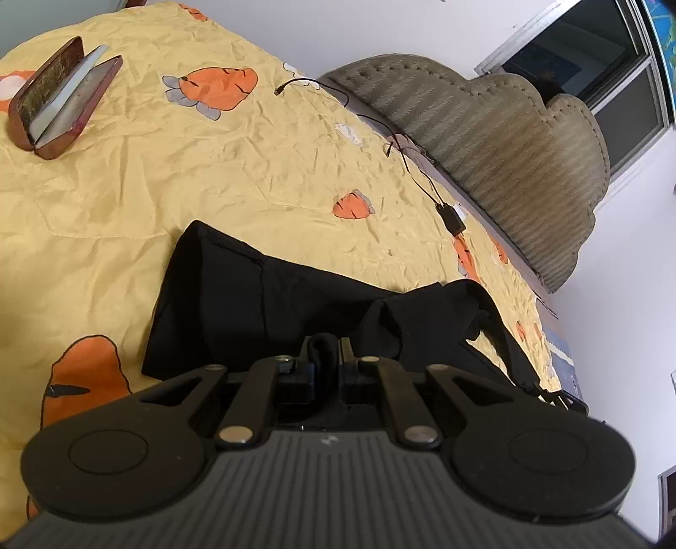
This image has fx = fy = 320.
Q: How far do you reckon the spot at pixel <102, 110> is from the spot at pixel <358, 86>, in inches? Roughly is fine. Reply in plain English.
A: Taking depth into account, the spot at pixel <102, 110> and the spot at pixel <358, 86> are 37 in apart.
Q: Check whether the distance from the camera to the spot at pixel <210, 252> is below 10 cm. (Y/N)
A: N
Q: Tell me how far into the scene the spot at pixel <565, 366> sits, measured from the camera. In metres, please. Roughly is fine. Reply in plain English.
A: The camera is separated from the spot at pixel <565, 366> by 1.19 m.
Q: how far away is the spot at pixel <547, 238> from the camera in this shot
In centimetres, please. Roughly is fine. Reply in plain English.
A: Seen from the camera, the spot at pixel <547, 238> lies at a depth of 154 cm.
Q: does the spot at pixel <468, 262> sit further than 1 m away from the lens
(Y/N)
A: N
